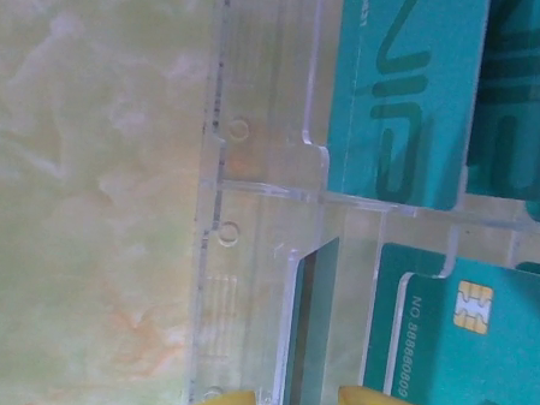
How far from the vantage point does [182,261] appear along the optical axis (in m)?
0.167

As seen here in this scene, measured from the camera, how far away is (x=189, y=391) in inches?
6.73

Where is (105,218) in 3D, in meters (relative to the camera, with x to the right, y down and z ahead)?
(-0.056, 0.005, 0.162)

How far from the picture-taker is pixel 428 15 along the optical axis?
109 mm

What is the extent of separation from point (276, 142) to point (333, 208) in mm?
32

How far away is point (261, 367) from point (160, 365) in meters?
0.037

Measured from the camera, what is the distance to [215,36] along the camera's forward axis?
16.2cm

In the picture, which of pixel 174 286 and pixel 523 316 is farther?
pixel 174 286

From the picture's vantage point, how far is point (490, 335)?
10.2 centimetres

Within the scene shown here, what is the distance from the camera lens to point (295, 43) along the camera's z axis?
165 mm

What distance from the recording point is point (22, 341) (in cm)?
16.2

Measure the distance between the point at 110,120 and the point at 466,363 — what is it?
13.0 cm

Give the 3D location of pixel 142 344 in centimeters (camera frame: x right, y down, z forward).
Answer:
(-4.6, 5.1, 16.7)

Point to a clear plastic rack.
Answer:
[250,178]

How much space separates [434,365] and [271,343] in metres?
0.074

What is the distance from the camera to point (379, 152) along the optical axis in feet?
0.398

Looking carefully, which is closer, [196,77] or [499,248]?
[499,248]
